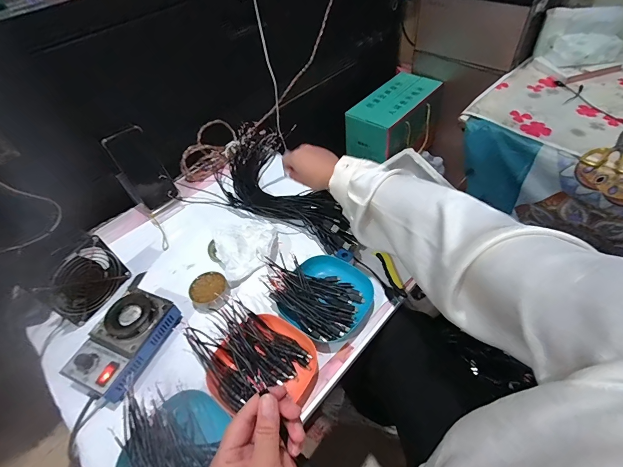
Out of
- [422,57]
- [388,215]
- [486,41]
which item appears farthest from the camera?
[422,57]

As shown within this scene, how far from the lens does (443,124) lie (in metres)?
1.18

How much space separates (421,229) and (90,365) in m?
0.50

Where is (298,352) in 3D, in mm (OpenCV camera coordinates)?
(-18, 173, 489)

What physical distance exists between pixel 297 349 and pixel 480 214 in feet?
1.02

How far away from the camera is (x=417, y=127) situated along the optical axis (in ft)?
3.71

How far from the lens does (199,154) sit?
0.80 m

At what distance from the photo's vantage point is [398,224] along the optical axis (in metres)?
0.44

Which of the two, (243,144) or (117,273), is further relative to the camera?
(243,144)

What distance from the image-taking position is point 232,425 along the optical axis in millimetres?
298

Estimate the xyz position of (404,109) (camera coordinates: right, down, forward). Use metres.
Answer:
(0.282, -0.377, 0.999)

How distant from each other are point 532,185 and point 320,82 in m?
0.68

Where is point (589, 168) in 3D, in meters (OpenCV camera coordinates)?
(0.577, -0.136, 0.679)

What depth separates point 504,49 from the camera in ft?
3.16

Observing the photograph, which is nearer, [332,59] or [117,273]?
[117,273]

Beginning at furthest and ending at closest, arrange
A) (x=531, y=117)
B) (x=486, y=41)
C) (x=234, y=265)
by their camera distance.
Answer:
(x=486, y=41) > (x=531, y=117) > (x=234, y=265)

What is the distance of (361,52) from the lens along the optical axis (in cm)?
106.7

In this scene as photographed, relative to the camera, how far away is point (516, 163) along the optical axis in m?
0.78

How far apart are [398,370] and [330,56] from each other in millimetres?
924

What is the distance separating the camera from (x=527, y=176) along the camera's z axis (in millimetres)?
783

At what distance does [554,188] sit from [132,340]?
897 mm

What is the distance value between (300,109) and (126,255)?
0.69m

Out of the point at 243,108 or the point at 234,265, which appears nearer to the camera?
the point at 234,265
